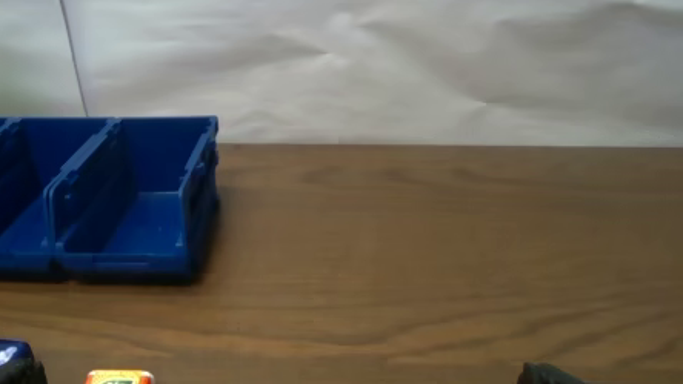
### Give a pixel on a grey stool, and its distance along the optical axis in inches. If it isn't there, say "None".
None

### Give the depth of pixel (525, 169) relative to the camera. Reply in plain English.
Roughly 23 in from the viewpoint.

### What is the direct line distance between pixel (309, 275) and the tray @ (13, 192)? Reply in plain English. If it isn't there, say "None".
Roughly 11 in.

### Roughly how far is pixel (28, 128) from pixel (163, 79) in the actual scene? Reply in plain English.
Best guess: 6 in.

